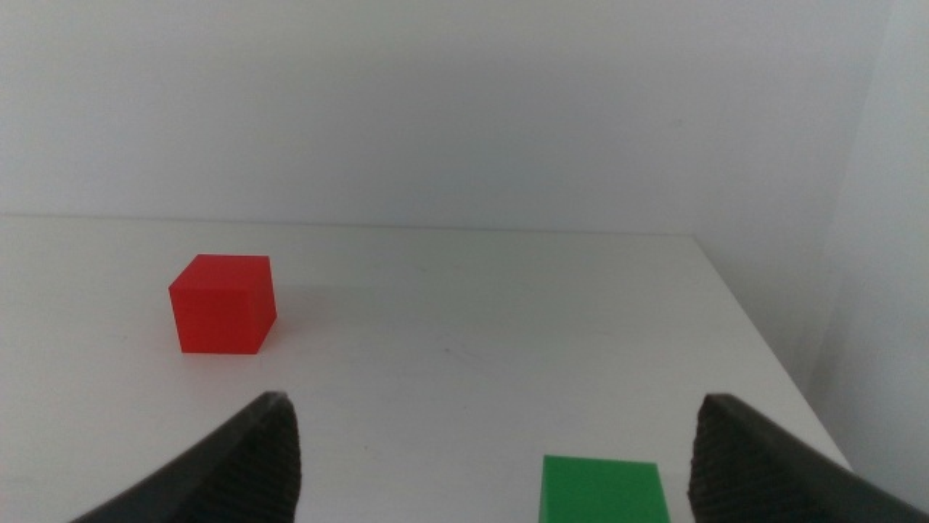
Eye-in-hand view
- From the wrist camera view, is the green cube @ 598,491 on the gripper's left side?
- no
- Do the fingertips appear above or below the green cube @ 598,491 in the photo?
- above
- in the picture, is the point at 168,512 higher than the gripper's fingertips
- no
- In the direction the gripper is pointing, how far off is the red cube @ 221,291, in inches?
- approximately 11.8 inches
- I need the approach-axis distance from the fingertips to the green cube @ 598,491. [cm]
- approximately 13.0 centimeters
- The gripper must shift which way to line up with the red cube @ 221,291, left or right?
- left
